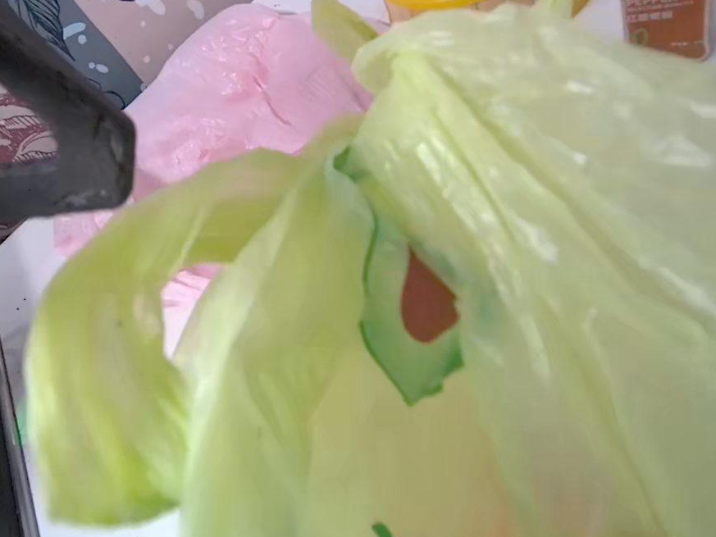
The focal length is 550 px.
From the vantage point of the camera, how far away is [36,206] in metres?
0.100

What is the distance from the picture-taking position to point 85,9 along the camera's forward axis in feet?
1.871

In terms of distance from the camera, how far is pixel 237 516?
0.086 m

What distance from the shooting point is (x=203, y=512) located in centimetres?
8.6

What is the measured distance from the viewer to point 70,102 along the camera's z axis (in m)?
0.089

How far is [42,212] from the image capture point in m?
0.101

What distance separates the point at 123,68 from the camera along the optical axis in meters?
0.634

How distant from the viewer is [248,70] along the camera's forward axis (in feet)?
1.738
